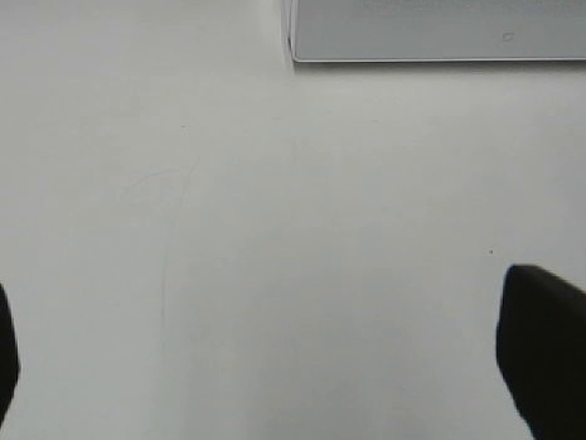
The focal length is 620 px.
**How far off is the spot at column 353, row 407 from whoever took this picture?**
Roughly 36.7 cm from the viewpoint.

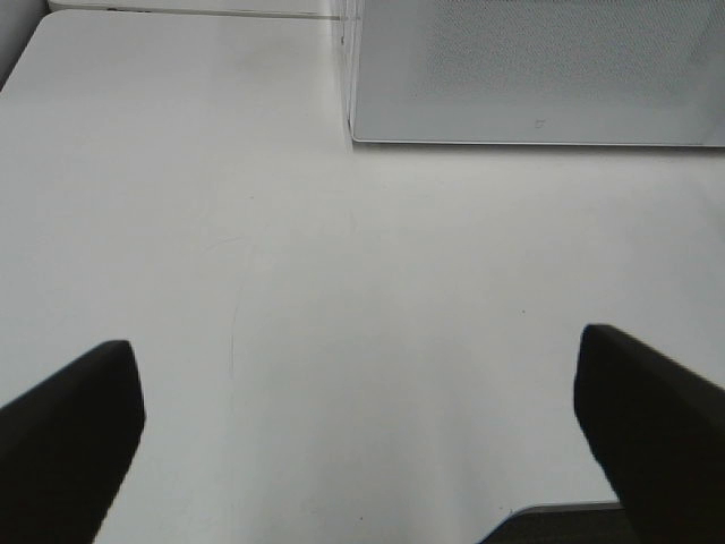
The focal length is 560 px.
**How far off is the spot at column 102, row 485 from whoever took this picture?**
Roughly 10.5 cm from the viewpoint.

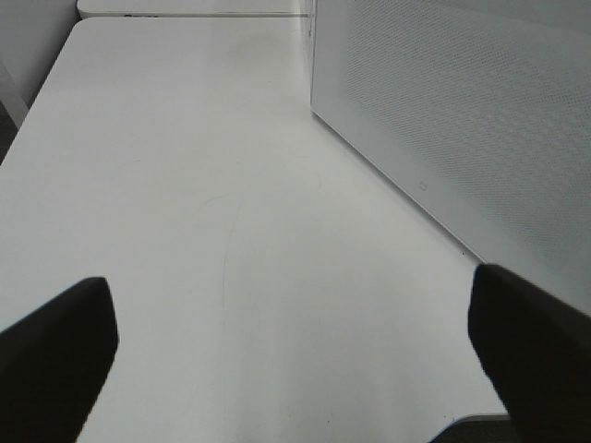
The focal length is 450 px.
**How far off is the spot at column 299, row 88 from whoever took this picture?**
Roughly 58.8 cm from the viewpoint.

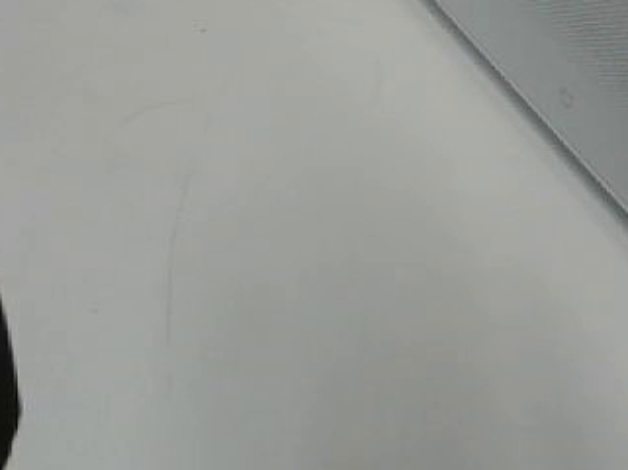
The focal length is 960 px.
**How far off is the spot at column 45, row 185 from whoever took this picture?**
Roughly 43.8 cm from the viewpoint.

